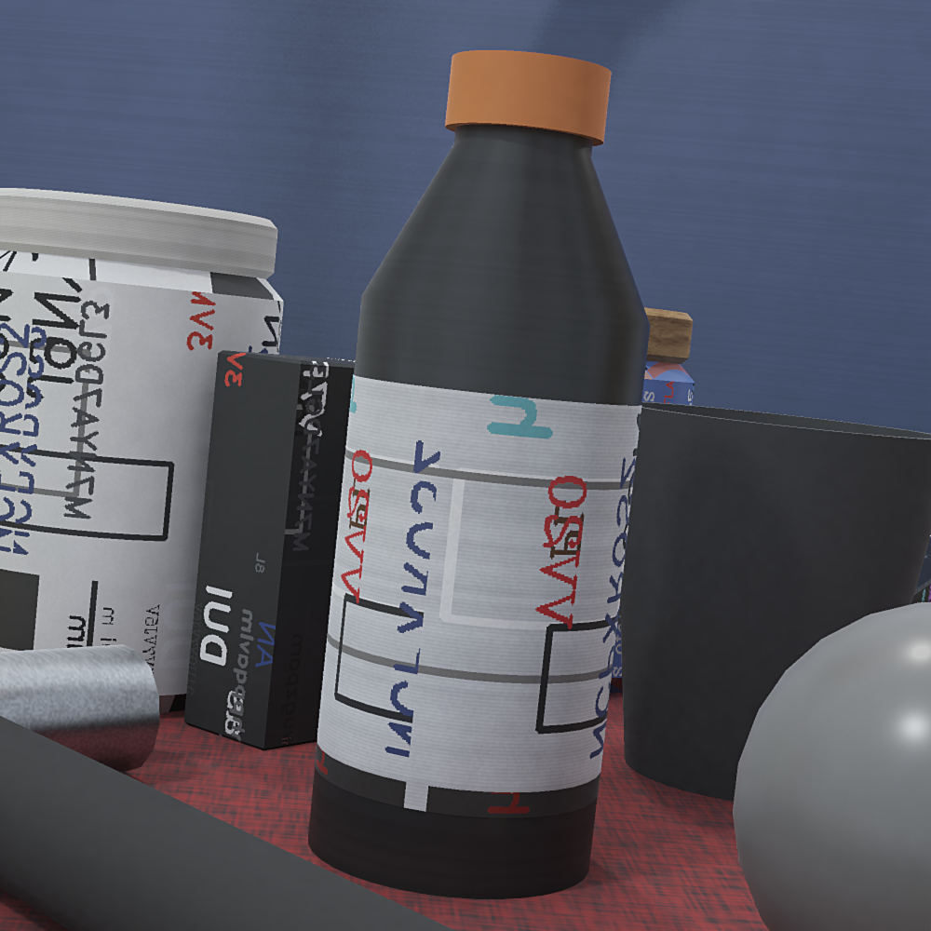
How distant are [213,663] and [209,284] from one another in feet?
0.295

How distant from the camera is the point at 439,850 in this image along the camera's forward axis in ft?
1.006

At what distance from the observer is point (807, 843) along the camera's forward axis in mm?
248

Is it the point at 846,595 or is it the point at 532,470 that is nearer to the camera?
the point at 532,470

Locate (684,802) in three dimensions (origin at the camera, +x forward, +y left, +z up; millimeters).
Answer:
(388, -49, -76)

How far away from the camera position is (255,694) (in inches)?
15.59

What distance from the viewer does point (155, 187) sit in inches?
41.20

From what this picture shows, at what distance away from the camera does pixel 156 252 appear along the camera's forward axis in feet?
1.322

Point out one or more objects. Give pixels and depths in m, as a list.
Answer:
- jar (115,411): 0.401 m

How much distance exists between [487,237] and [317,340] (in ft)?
2.394

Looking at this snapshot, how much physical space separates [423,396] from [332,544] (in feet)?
0.350

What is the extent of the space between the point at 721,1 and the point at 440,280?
712 millimetres

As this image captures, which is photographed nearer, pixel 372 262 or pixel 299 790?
pixel 299 790

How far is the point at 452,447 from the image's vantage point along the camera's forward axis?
0.990 ft

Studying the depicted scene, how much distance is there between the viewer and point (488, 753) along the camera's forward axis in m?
0.305

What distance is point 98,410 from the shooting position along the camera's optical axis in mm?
401

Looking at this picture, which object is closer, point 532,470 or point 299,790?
point 532,470

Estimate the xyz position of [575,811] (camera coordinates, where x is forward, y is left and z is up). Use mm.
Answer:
(318, -20, -64)
